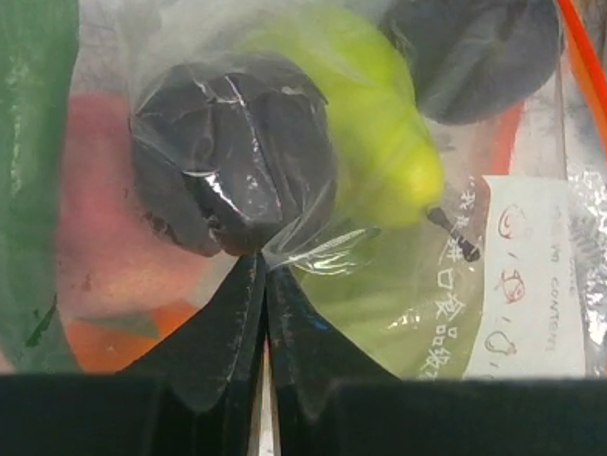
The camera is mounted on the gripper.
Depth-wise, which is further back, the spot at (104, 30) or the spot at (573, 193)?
spot at (573, 193)
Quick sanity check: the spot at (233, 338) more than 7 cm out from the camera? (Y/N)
Y
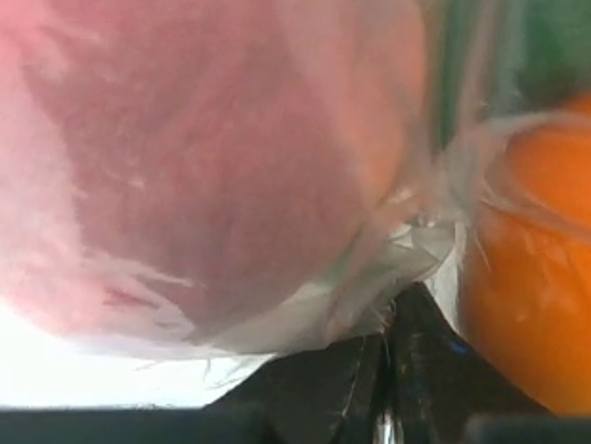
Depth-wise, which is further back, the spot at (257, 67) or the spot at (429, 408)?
spot at (257, 67)
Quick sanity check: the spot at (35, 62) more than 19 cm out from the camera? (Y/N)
N
